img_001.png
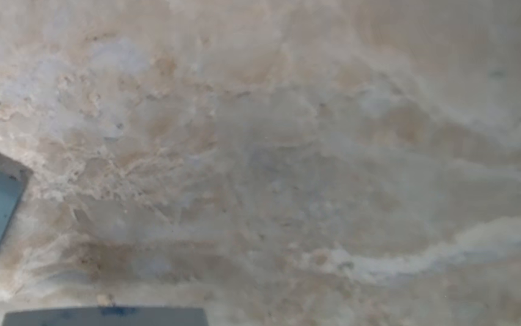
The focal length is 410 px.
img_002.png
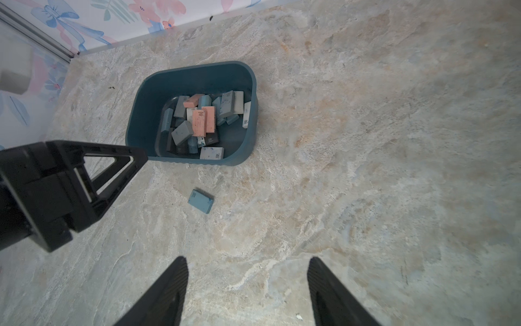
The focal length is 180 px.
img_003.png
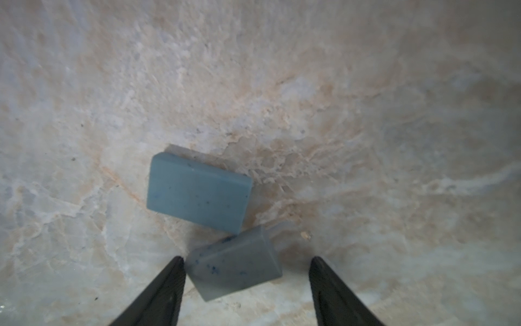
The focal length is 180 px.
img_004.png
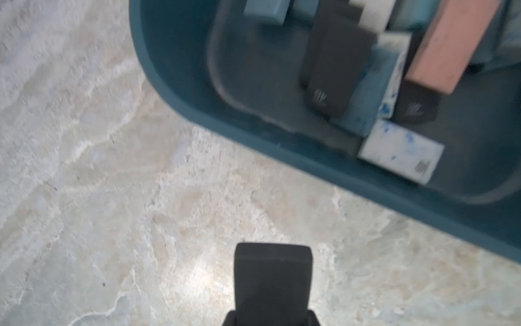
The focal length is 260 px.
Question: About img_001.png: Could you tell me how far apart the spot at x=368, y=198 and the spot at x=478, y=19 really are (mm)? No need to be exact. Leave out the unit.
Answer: 44

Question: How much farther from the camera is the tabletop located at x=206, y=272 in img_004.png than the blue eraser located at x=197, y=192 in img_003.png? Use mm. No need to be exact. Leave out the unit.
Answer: 112

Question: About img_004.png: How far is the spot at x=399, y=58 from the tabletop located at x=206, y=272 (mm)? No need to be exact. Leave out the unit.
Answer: 182

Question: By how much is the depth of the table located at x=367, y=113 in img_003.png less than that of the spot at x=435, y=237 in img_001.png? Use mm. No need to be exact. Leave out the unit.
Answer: 54

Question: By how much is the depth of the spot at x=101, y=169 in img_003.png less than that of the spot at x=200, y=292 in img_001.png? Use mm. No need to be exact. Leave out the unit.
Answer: 27

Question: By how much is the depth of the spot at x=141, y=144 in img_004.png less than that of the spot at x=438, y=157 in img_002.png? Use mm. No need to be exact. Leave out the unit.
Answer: 47

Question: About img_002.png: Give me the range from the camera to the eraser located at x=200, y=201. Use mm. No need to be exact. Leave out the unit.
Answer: 327

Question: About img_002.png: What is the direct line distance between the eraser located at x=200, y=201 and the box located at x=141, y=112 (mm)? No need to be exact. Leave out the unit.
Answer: 205

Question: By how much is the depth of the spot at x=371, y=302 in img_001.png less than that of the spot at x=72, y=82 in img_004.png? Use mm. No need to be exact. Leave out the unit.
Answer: 69

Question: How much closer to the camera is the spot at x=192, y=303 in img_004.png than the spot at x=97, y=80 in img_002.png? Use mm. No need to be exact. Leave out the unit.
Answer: 325

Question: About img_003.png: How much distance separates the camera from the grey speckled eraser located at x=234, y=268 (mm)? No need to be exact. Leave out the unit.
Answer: 91

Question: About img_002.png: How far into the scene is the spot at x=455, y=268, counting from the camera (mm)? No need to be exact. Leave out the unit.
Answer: 214

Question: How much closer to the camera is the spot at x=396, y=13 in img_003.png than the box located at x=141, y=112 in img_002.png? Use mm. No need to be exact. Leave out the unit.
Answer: 297

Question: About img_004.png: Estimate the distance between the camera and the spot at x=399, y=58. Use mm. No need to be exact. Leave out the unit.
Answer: 143

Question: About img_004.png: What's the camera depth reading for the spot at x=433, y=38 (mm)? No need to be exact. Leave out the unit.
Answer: 131

